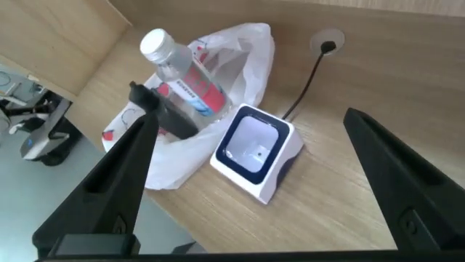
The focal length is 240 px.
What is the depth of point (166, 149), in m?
0.364
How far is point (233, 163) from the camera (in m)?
0.327
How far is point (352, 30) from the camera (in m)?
0.403
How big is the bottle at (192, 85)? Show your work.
Real span ≈ 17.3 cm
Edges: (149, 33), (220, 118)
Span in pixels = sqrt((220 - 149)^2 + (118 - 33)^2) = 111 px
